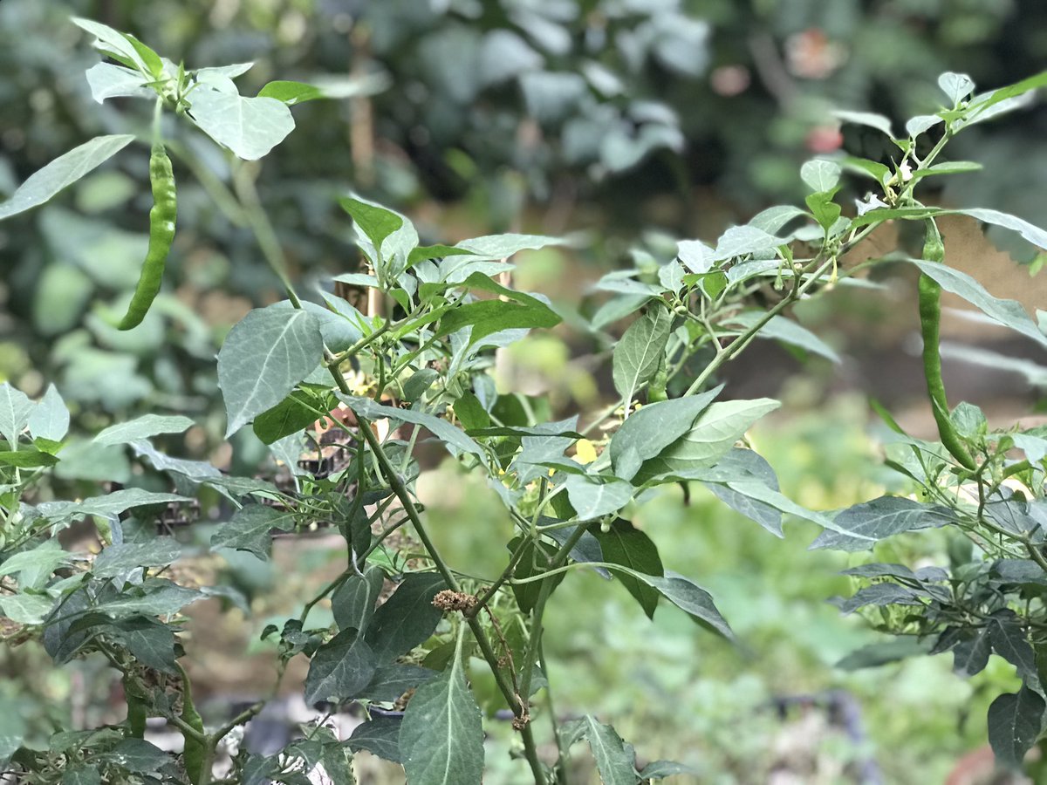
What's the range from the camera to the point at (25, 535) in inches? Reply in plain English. 27.2 in.
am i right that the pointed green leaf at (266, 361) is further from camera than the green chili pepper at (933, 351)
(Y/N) N.
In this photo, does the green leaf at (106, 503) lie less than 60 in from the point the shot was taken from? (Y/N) Y.
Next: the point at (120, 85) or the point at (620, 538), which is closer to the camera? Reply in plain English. The point at (120, 85) sits closer.
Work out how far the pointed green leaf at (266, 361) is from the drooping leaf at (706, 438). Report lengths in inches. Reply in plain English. ~7.0 in
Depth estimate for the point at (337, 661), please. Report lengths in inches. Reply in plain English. Depth: 26.4 in.
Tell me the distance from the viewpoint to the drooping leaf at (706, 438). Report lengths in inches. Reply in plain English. Its depth is about 24.6 in.
